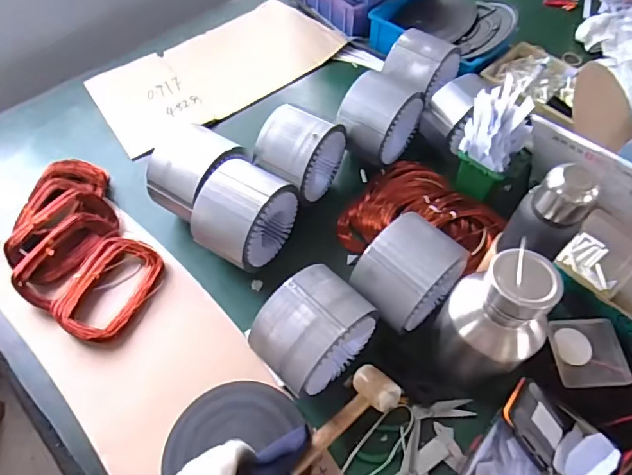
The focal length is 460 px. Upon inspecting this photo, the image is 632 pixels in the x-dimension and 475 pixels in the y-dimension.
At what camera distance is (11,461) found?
132.4 centimetres

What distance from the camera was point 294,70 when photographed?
108.7cm

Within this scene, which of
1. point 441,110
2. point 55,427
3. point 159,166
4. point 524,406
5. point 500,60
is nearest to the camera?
point 524,406

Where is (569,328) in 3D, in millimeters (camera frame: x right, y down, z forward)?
(378, 135, 680)

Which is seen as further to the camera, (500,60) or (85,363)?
(500,60)

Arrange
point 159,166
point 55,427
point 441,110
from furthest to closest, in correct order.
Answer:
point 441,110, point 159,166, point 55,427

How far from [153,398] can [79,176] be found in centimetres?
44.6

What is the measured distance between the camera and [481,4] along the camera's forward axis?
104.8 cm

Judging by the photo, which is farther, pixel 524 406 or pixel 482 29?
pixel 482 29

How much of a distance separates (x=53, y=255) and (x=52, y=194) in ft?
0.398

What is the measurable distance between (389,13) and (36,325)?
3.338 feet

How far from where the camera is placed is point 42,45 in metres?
1.384

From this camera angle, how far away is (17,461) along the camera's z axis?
1.325 metres

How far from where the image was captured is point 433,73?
0.872 m

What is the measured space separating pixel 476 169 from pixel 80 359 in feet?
2.309

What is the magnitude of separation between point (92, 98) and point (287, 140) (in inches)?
21.21

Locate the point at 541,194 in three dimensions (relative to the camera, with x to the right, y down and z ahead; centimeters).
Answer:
(26.6, -5.1, 53.6)

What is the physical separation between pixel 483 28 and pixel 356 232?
0.577 m

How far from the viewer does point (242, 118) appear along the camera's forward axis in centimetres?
103.1

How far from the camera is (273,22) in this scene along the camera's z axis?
1159 millimetres

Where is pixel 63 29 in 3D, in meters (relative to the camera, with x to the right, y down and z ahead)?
(-0.758, -0.627, 1.379)

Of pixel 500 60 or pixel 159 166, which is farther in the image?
pixel 500 60

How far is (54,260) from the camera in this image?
0.767 meters
